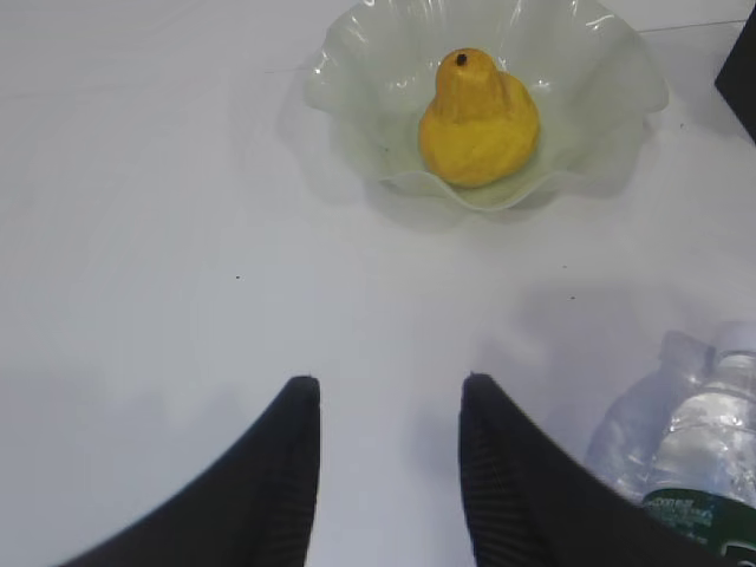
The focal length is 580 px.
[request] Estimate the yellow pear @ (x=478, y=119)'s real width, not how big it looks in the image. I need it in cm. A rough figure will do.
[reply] It's about 7 centimeters across.
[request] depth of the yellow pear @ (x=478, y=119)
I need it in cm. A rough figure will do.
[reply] It's 33 centimeters away.
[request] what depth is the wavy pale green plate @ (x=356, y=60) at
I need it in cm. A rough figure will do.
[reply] The depth is 40 centimeters.
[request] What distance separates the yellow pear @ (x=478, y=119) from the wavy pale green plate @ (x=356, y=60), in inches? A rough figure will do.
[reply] They're about 5 inches apart.
